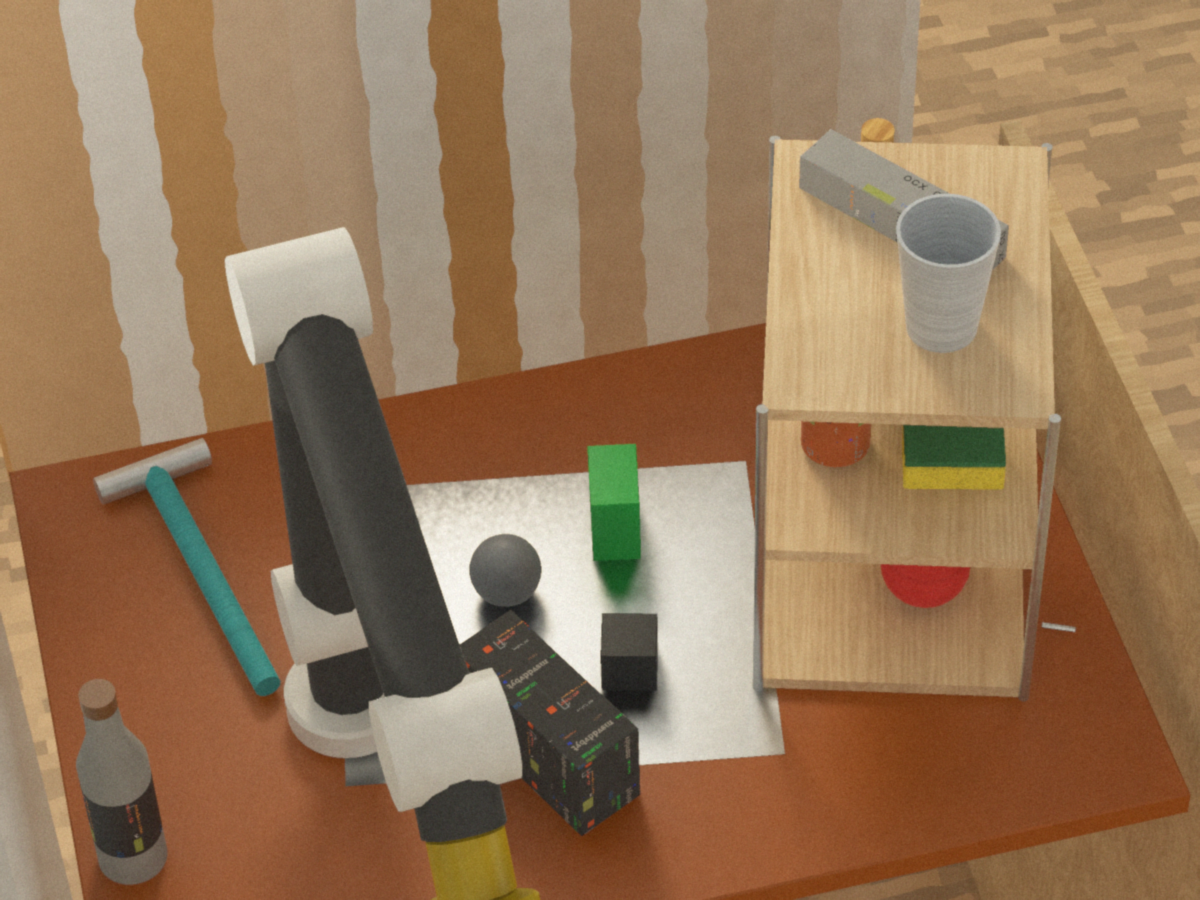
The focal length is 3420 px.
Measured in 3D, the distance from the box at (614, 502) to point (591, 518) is 3 centimeters.
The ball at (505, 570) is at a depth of 309 centimeters.
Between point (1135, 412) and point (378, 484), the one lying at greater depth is point (1135, 412).
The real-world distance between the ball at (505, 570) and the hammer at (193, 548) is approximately 30 centimeters.
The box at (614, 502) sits 311 centimeters from the camera.
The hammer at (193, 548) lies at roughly 316 centimeters from the camera.
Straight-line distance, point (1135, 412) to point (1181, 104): 193 centimeters.
